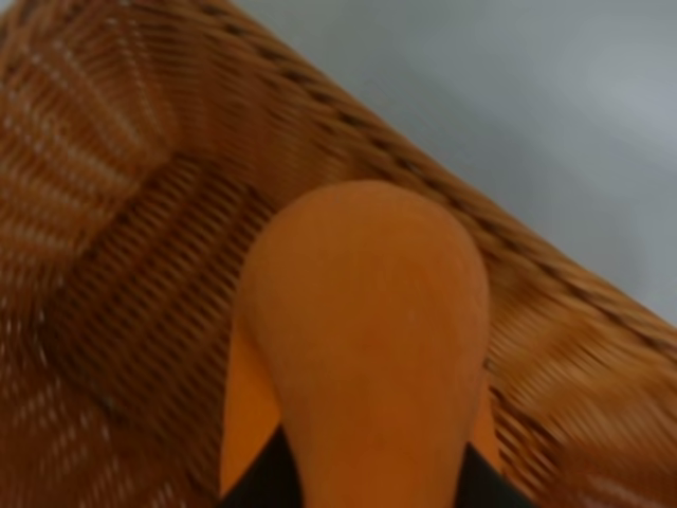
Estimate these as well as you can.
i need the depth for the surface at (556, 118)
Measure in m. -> 0.292 m
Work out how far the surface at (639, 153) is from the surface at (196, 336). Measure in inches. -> 8.2 in
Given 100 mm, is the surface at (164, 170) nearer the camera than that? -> no
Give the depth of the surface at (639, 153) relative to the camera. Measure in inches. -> 11.4 in
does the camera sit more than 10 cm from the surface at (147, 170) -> yes
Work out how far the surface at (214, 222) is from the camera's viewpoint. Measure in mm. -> 274 mm
